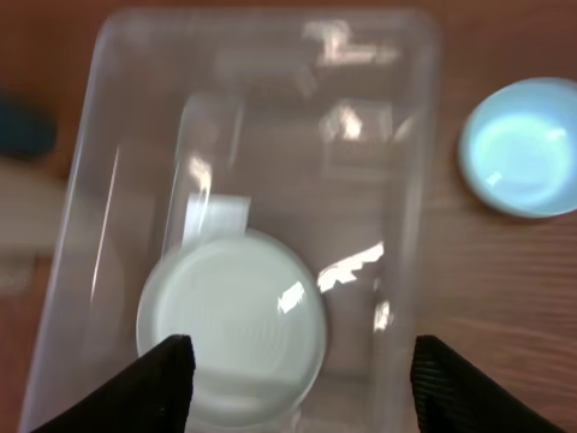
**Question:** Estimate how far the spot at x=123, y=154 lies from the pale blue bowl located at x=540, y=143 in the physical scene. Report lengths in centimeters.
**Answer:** About 39.6cm apart.

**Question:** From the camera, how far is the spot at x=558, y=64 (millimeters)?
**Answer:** Roughly 374mm from the viewpoint.

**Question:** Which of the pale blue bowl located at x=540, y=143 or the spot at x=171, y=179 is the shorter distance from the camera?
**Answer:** That would be the pale blue bowl located at x=540, y=143.

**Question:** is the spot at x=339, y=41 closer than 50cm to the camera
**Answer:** Yes

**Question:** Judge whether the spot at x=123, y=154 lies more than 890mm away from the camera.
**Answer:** No

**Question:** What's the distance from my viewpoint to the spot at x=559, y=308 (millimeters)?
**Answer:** The spot at x=559, y=308 sits about 346mm away.

